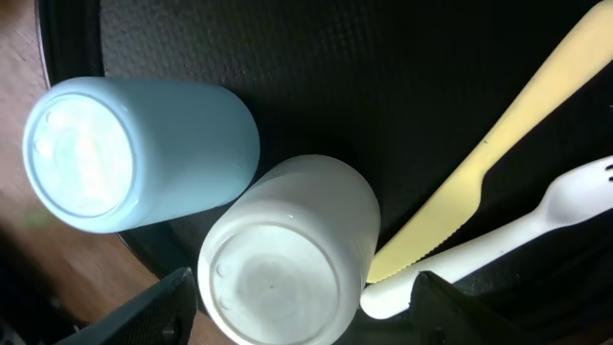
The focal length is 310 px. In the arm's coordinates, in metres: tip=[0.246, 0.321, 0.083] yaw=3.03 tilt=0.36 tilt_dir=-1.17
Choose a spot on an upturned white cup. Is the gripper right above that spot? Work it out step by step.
Upturned white cup: pixel (286, 250)
Where the gripper would land: (308, 273)
Error right in the picture ≈ -0.008 m
Error up in the picture ≈ 0.007 m
Picture right, in the arm's axes = (cos(yaw), sin(yaw)) = (cos(3.03), sin(3.03)) = (-0.994, 0.111)
Picture up, in the arm's axes = (-sin(yaw), cos(yaw)) = (-0.111, -0.994)
Move = error right · picture right + error up · picture up = -0.008 · (-0.994, 0.111) + 0.007 · (-0.111, -0.994) = (0.007, -0.008) m
New position = tip + move = (0.246, 0.321) + (0.007, -0.008) = (0.253, 0.313) m
Distance to move = √(0.007² + (-0.008)²) = 0.011 m
Lined up (within 0.02 m)? 0.011 < 0.02, so yes
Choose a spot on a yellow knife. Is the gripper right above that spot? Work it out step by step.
Yellow knife: pixel (498, 152)
Where the gripper would land: (308, 273)
Error right in the picture ≈ 0.085 m
Error up in the picture ≈ 0.037 m
Picture right, in the arm's axes = (cos(yaw), sin(yaw)) = (cos(3.03), sin(3.03)) = (-0.994, 0.111)
Picture up, in the arm's axes = (-sin(yaw), cos(yaw)) = (-0.111, -0.994)
Move = error right · picture right + error up · picture up = 0.085 · (-0.994, 0.111) + 0.037 · (-0.111, -0.994) = (-0.089, -0.027) m
New position = tip + move = (0.246, 0.321) + (-0.089, -0.027) = (0.157, 0.294) m
Distance to move = √((-0.089)² + (-0.027)²) = 0.093 m
Lined up (within 0.02 m)? 0.093 ≥ 0.02, so no
